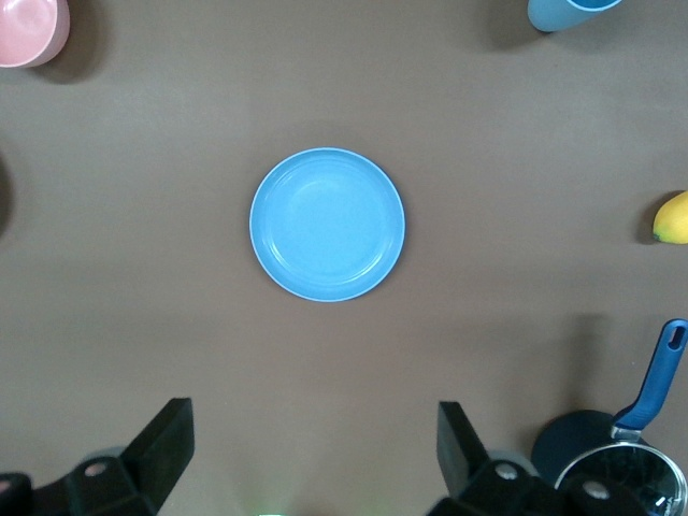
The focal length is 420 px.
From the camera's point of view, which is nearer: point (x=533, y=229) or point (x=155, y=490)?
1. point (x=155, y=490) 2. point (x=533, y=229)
1. point (x=155, y=490)
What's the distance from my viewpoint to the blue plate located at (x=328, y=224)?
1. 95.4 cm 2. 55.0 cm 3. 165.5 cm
2. 55.0 cm
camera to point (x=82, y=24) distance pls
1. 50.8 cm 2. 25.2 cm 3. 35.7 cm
1. 50.8 cm
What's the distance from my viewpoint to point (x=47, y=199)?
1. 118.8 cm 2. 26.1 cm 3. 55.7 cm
3. 55.7 cm
